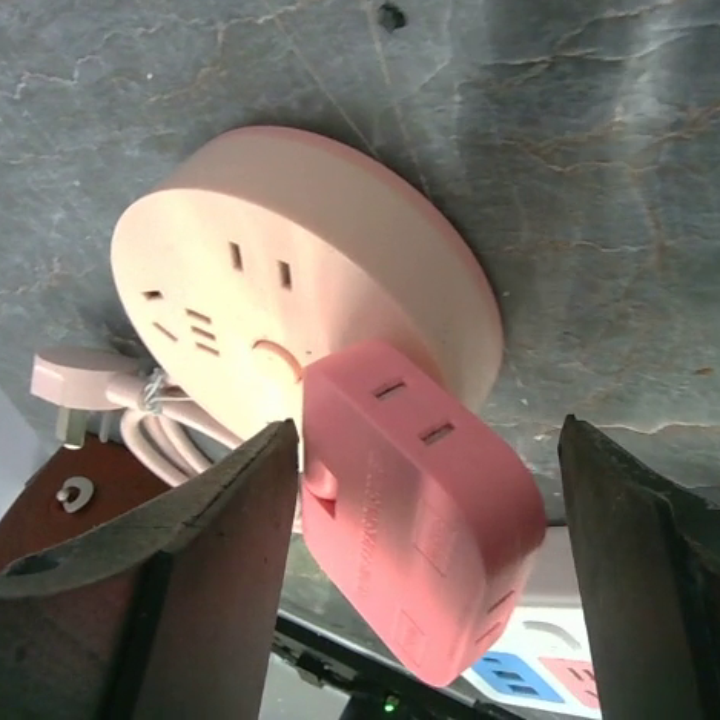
Centering the tool tip on the red-pink plug at (421, 498) calls for a sideways translation of 0.1 cm to the left.
Centering the tool tip on the round pink socket hub at (290, 258) calls for a sideways translation of 2.8 cm to the left.
The approach-axis offset between the TCP and the round pink socket hub at (290, 258) is 2.2 cm.
